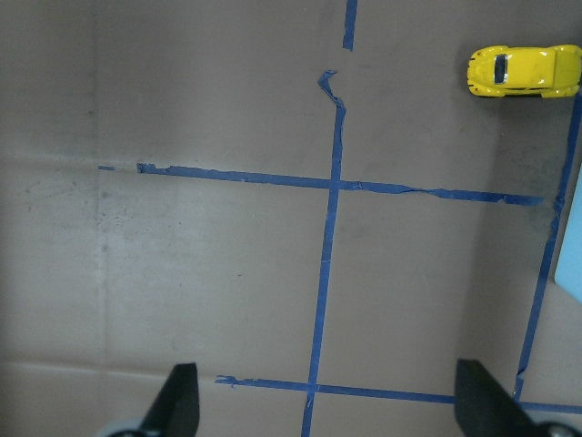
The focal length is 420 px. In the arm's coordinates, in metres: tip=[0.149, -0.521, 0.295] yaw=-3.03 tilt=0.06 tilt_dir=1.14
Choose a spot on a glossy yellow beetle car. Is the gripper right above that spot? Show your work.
Glossy yellow beetle car: pixel (502, 70)
Spot straight below the gripper: (312, 232)
Error right in the picture ≈ 0.179 m
Error up in the picture ≈ 0.158 m
Picture right, in the arm's axes = (cos(yaw), sin(yaw)) = (cos(-3.03), sin(-3.03)) = (-0.994, -0.111)
Picture up, in the arm's axes = (-sin(yaw), cos(yaw)) = (0.111, -0.994)
Move = error right · picture right + error up · picture up = 0.179 · (-0.994, -0.111) + 0.158 · (0.111, -0.994) = (-0.160, -0.177) m
Goal = tip + move = (0.149, -0.521) + (-0.160, -0.177) = (-0.011, -0.698) m
Distance to move = √((-0.160)² + (-0.177)²) = 0.239 m
Lined up (within 0.02 m)? 0.239 ≥ 0.02, so no
